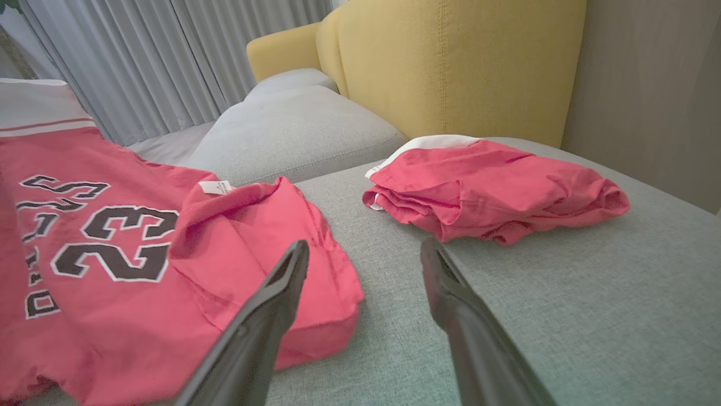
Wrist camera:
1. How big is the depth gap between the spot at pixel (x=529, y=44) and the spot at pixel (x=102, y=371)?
29.8 centimetres
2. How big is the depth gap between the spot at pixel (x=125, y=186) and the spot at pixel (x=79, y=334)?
10.8 centimetres
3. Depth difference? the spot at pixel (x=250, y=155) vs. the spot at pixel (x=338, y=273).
40.1 centimetres
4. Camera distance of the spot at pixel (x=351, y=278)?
19.3 centimetres
